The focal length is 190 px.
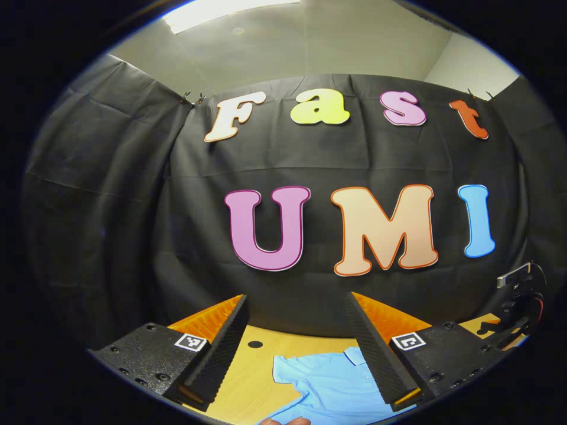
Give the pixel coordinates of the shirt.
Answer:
(328, 386)

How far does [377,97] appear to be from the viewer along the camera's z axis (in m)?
0.60

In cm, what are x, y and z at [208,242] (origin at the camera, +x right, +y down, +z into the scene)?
(-28.5, 13.0, 66.9)

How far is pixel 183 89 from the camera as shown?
1076 millimetres

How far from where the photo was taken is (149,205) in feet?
2.31

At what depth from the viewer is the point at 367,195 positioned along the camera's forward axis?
516 mm

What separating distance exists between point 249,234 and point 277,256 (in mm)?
126

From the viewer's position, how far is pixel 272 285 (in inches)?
23.06

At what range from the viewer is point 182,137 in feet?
2.72

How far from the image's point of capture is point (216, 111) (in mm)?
852

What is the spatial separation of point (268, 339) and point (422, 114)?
3.877ft

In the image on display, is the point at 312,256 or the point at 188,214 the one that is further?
the point at 188,214

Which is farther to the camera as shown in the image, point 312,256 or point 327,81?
point 327,81

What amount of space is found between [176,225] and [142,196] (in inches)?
8.98

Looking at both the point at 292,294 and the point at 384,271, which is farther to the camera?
the point at 292,294

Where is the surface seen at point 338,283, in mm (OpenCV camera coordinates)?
(160, 242, 510)

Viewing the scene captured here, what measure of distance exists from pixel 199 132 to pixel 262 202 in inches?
23.69

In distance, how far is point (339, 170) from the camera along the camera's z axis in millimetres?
567
